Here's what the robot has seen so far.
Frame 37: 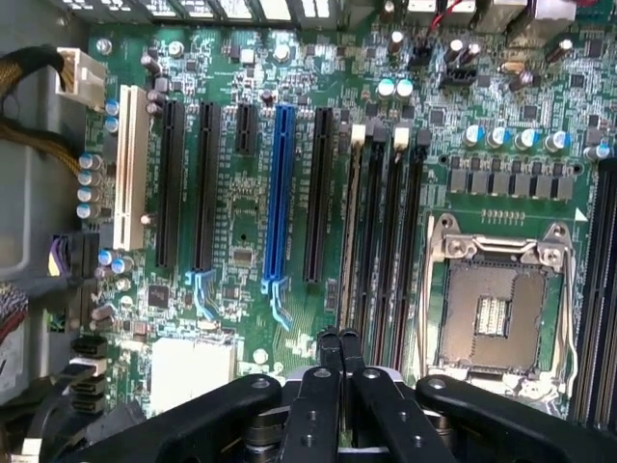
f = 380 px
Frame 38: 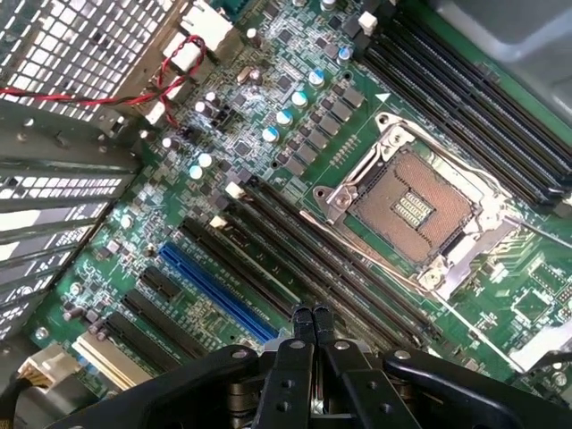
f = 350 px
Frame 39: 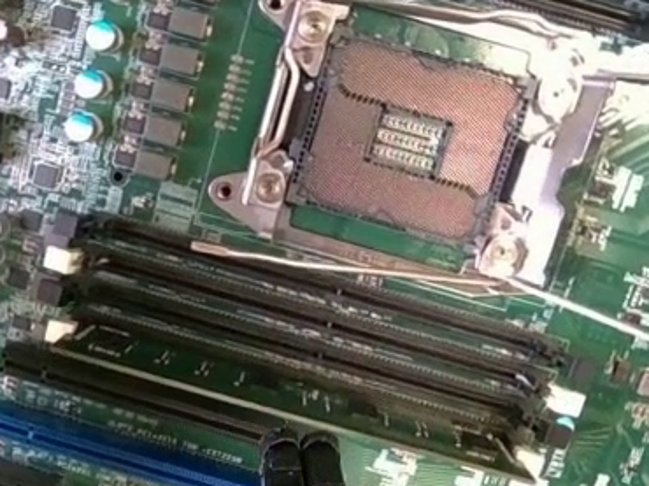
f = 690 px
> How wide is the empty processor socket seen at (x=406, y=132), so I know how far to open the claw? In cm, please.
~5.7 cm
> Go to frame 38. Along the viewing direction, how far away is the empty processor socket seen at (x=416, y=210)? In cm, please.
~20.6 cm
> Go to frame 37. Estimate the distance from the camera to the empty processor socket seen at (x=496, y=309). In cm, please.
~19.6 cm
